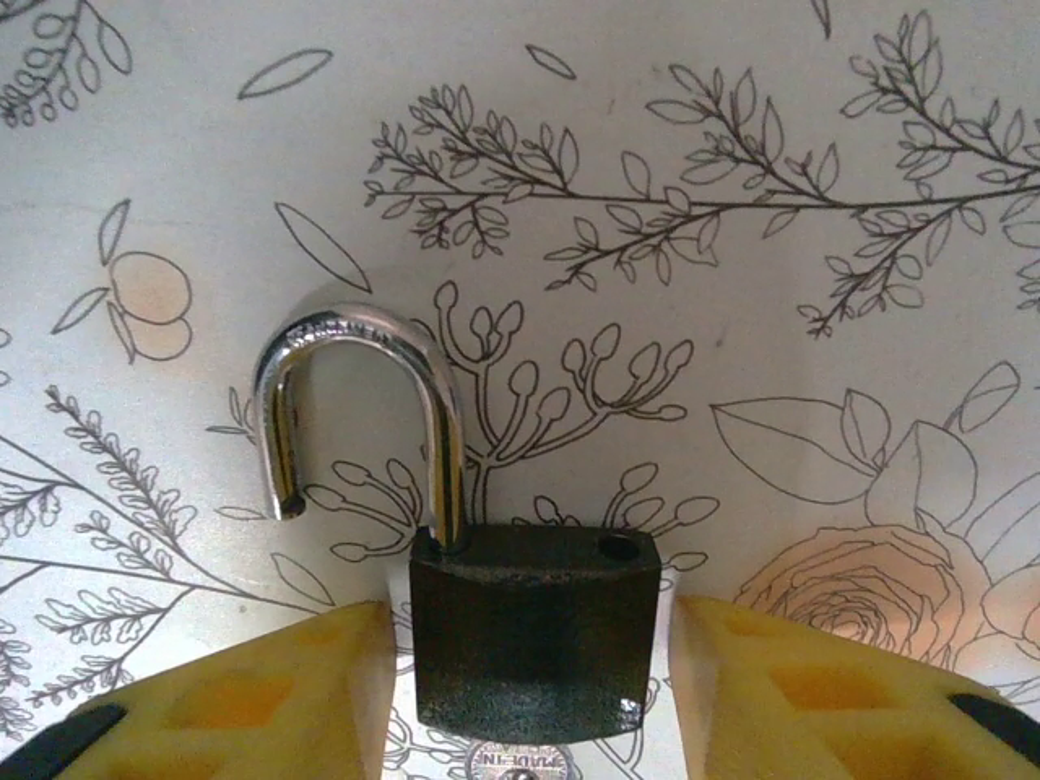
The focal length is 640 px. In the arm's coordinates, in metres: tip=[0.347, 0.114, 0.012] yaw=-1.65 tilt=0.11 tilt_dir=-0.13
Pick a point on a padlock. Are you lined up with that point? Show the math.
Padlock: at (532, 616)
Where the gripper would land: (532, 631)
Gap right in the picture ≈ -0.001 m
Gap up in the picture ≈ 0.011 m
Picture right, in the arm's axes = (cos(yaw), sin(yaw)) = (cos(-1.65), sin(-1.65)) = (-0.079, -0.997)
Picture up, in the arm's axes = (-sin(yaw), cos(yaw)) = (0.997, -0.079)
Move = gap right * picture right + gap up * picture up = -0.001 * (-0.079, -0.997) + 0.011 * (0.997, -0.079) = (0.011, 0.000) m
Goal = tip + move = (0.347, 0.114) + (0.011, 0.000) = (0.358, 0.114) m
Length of the move = sqrt(0.011^2 + 0.000^2) = 0.011 m
Lined up (within 0.02 m)? 0.011 < 0.02, so yes
